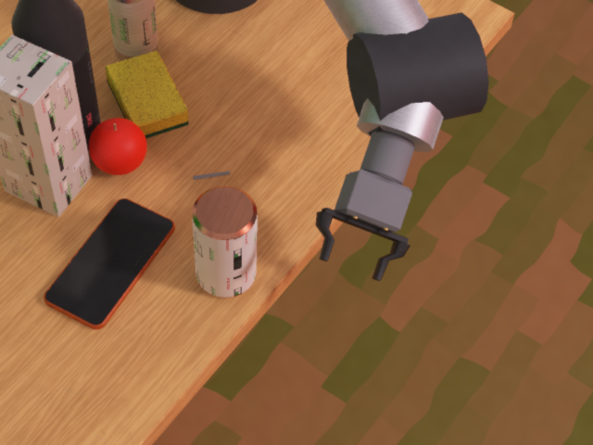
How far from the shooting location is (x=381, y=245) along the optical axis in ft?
7.24

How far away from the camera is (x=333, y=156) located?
1380mm

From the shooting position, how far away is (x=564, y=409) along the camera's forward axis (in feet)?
6.66

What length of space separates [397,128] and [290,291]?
3.346ft

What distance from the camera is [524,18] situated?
2555mm

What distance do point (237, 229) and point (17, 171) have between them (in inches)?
10.96

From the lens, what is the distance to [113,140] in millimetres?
1307

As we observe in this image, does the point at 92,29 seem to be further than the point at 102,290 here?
Yes

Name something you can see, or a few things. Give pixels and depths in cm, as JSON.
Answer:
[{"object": "box", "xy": [40, 127], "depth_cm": 118.7}, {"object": "can", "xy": [225, 241], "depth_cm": 117.0}]

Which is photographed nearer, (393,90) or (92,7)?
(393,90)

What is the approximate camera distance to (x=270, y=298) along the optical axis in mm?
1277

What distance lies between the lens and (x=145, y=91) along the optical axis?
138.9 cm

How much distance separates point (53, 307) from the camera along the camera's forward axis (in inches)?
49.02

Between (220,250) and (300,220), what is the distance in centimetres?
16.7

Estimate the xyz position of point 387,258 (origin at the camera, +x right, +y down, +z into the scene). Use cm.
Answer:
(9.2, 3.6, 117.8)

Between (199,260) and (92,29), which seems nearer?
(199,260)

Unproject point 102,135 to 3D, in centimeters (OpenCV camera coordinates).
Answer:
(-21.8, -9.7, 131.1)

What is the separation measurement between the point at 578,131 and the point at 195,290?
1331mm
